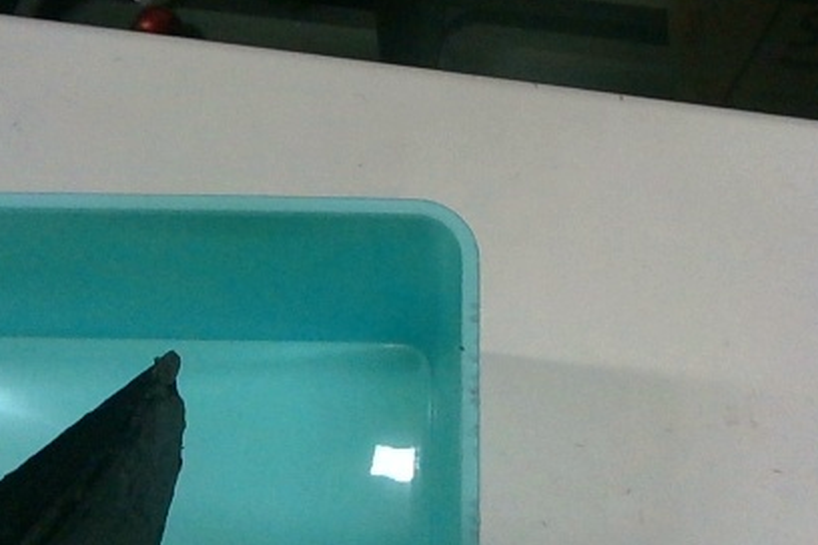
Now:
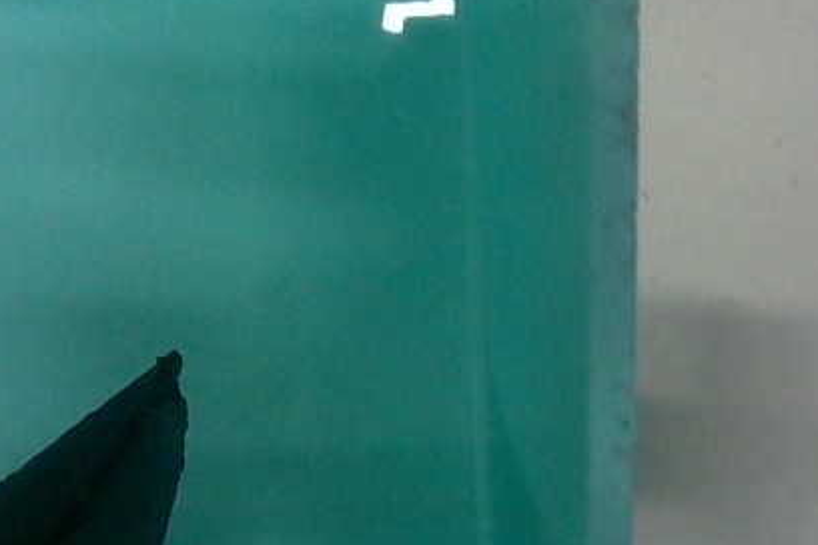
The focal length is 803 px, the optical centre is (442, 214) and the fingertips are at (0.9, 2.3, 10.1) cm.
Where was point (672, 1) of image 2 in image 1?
[557, 400]
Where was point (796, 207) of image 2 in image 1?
[643, 536]
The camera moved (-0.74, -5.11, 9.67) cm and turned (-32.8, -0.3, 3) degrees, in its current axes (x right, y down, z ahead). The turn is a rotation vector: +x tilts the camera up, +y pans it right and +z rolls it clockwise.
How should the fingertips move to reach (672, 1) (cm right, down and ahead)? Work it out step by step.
Same point in image 1: (557, 400)
Lens distortion: small
With the camera's turn undone = (557, 400) rotated by (32.8, 0.3, -3) degrees = (563, -81)
Disparity in x = 563 - 672 = -109 px
Pixels from centre = 563 - 442 = 121 px
Depth = (focal length · move right - pixels from centre · move ahead) / disparity = (803 · (-0.74) - 121 · 9.67) / (-109) = (-594.22 - 1170.07) / (-109) = -1764.29 / (-109) = 16.2 cm
Right of the camera = (x - centre x) · depth / focal length = (672 - 442) · 16.2 / 803 = 4.6 cm
Down from the camera = (y - centre y) · depth / focal length = (1 - 214) · 16.2 / 803 = -4.3 cm
From the fingertips = (right, down, depth) - fingertips = (4.6, -4.3, 16.2) - (0.9, 2.3, 10.1) = (3.7, -6.6, 6.1) cm
Between the fingers? no
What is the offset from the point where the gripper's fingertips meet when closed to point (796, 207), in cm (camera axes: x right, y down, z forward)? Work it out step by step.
Same point in image 1: (643, 536)
Lens distortion: small
With the camera's turn undone = (643, 536) rotated by (32.8, 0.3, -3) degrees = (641, 48)
Disparity in y = 48 - 207 = -159 px
Pixels from centre = 48 - 214 = -166 px
Depth = (focal length · move down - pixels from centre · move ahead) / disparity = (803 · (-5.11) - (-166) · 9.67) / (-159) = (-4103.33 - (-1605.22)) / (-159) = -2498.11 / (-159) = 15.7 cm
Right of the camera = (x - centre x) · depth / focal length = (796 - 442) · 15.7 / 803 = 6.9 cm
Down from the camera = (y - centre y) · depth / focal length = (207 - 214) · 15.7 / 803 = -0.1 cm
From the fingertips = (right, down, depth) - fingertips = (6.9, -0.1, 15.7) - (0.9, 2.3, 10.1) = (6.0, -2.4, 5.6) cm
Between the fingers? no
